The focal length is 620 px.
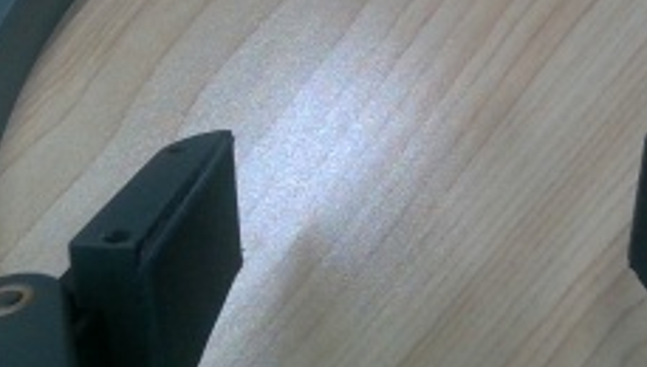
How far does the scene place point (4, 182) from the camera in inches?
5.95

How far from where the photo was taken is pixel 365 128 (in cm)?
14.5

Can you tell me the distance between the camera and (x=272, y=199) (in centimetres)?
14.4

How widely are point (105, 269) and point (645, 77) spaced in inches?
5.05

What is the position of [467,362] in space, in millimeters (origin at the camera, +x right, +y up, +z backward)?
(31, -38, -132)

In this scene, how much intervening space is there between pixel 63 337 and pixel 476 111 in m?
0.105

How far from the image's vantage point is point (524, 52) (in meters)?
0.145

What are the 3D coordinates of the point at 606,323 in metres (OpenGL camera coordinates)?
(0.062, -0.031, -0.130)

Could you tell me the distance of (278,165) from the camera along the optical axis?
0.477 ft

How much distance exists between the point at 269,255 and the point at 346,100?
4.1cm

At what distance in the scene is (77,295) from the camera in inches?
2.92

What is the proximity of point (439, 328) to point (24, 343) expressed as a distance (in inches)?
3.51

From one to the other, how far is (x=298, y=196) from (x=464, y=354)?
5.1cm

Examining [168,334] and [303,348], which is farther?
[303,348]

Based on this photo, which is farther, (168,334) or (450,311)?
(450,311)

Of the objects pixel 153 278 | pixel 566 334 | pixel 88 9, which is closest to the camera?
pixel 153 278

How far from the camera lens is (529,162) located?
139mm

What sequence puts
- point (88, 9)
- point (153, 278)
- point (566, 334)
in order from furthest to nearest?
point (88, 9) > point (566, 334) > point (153, 278)

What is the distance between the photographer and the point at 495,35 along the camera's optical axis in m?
0.147

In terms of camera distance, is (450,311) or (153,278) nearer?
(153,278)

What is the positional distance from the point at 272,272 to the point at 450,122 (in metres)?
0.054

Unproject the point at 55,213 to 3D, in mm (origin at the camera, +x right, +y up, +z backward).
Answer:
(-61, -7, -148)

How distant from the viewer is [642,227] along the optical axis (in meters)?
0.099
